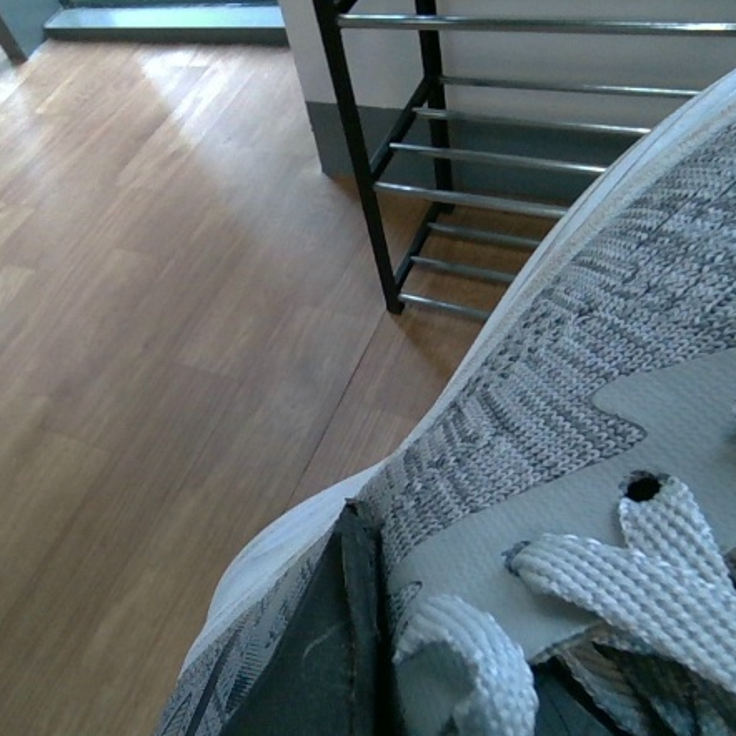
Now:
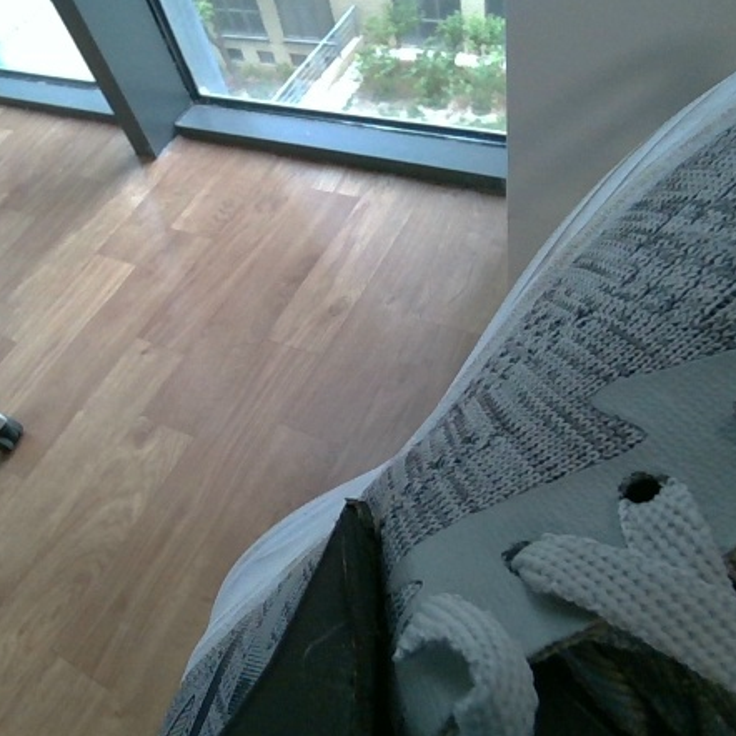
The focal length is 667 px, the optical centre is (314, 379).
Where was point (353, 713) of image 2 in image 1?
on the gripper
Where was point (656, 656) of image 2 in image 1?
on the gripper
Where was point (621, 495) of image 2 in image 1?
on the gripper
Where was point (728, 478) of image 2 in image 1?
on the gripper
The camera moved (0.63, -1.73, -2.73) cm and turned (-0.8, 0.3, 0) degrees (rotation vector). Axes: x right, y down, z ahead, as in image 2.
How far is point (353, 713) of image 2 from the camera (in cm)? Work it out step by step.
Match in image 1: it moves with the camera, so can't triangulate
Depth by eye ≈ 5.9 cm
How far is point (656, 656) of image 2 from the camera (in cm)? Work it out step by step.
Match in image 1: it moves with the camera, so can't triangulate
Depth by eye ≈ 7.0 cm
